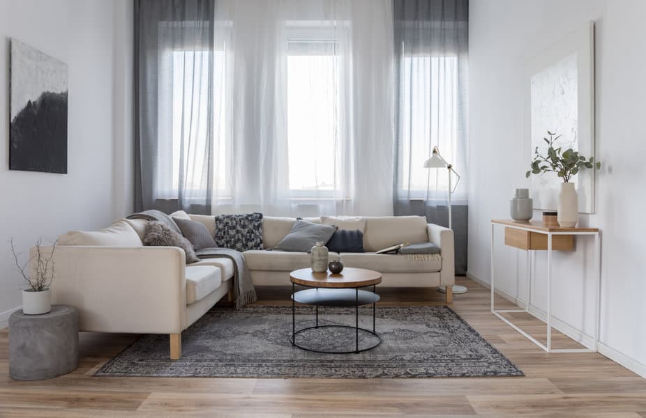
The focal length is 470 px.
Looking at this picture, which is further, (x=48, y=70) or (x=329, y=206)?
(x=329, y=206)

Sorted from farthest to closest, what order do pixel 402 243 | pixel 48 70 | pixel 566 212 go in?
pixel 402 243 > pixel 48 70 > pixel 566 212

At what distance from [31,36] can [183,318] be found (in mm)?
2724

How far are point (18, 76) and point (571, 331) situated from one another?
451 cm

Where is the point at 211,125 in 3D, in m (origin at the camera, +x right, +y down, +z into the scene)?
(-1.30, -0.97, 5.51)

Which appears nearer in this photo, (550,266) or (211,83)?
(550,266)

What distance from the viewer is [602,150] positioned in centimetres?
300

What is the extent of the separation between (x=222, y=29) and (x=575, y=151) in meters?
4.08

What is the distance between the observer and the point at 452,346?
3.12 metres

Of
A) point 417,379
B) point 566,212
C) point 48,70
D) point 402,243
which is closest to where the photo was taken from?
point 417,379

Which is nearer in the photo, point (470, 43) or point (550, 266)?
point (550, 266)

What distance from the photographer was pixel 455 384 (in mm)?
2518

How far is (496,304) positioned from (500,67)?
7.48ft

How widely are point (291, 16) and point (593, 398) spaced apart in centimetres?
482

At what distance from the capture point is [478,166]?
5219 mm

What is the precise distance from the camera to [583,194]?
3141 millimetres

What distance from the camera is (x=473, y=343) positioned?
10.4 feet

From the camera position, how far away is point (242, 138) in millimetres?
5520

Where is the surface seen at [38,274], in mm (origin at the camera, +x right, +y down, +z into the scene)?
(-1634, 378, 2717)

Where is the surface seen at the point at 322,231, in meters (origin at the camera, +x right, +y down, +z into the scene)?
(0.00, 0.22, 4.67)

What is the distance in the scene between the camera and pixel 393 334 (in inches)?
133

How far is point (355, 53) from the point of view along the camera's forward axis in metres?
5.52

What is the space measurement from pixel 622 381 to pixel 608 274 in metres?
0.65
